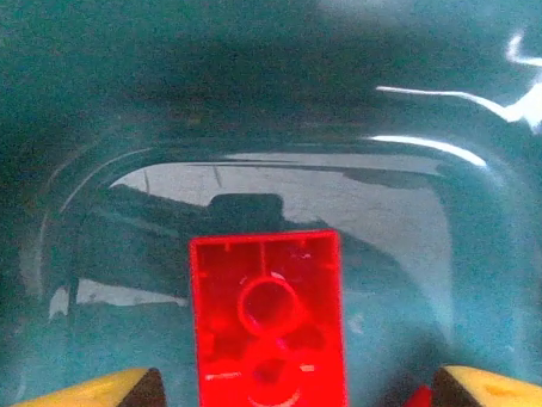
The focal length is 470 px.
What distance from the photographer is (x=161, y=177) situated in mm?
116

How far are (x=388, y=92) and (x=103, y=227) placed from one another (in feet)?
0.243

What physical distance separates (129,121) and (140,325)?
5.0 centimetres

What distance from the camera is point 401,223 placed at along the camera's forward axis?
0.122 meters

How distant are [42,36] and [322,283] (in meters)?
0.070

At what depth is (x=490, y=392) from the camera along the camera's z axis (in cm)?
7.5

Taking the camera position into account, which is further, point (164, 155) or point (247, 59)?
point (164, 155)

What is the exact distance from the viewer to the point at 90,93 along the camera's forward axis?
9.3cm

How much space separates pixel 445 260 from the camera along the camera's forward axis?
0.122 meters

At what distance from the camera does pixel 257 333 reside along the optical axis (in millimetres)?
98

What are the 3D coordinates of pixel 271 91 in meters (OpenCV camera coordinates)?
(0.000, -0.025, 0.104)

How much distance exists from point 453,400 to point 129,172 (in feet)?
0.284

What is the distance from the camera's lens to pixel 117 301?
0.379 feet

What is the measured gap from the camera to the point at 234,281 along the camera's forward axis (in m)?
0.101

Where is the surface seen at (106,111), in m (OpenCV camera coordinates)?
(-0.035, -0.020, 0.102)

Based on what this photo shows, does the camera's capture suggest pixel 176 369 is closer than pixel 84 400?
No

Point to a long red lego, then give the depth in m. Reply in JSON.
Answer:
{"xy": [268, 374], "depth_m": 0.096}

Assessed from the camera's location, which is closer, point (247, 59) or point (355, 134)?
point (247, 59)
